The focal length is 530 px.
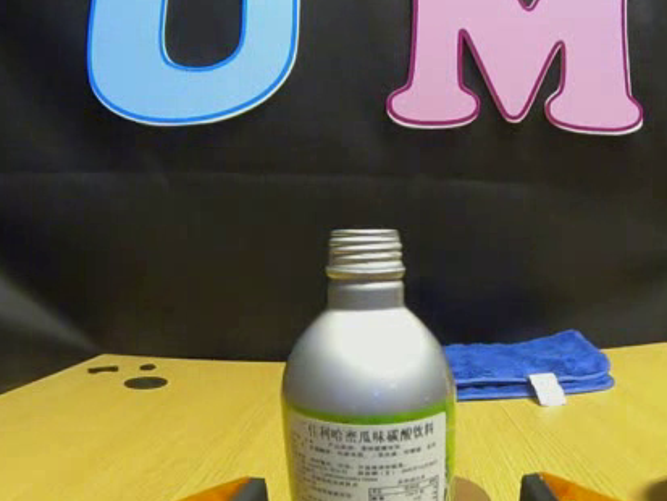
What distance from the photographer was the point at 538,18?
556 millimetres

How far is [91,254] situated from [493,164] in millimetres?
523

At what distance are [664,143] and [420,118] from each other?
1.107 feet

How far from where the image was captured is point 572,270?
2.033ft

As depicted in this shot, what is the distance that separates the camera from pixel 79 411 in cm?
48.3

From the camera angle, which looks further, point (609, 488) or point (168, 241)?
point (168, 241)

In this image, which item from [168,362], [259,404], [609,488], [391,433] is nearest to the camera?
[391,433]

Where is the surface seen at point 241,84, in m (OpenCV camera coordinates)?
(-0.113, -0.219, 0.584)

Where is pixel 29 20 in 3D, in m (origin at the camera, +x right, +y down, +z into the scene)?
(-0.443, -0.359, 0.576)

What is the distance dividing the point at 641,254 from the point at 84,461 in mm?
691

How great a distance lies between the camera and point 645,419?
0.39 meters

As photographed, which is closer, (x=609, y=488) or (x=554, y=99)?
(x=609, y=488)

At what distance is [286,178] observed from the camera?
60.8cm

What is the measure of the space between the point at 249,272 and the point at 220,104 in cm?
23.1

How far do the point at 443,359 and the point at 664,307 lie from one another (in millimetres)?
627

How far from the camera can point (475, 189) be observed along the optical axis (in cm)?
60.5

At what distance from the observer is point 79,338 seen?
66.1 cm

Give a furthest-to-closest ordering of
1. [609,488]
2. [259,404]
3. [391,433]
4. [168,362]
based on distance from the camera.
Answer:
1. [168,362]
2. [259,404]
3. [609,488]
4. [391,433]

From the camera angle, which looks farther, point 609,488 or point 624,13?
point 624,13

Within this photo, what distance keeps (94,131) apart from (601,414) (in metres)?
0.68

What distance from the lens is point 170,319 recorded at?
0.65 metres

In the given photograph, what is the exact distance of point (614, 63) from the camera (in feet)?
1.83

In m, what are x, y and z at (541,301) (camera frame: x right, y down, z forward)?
(0.265, 0.075, 0.630)
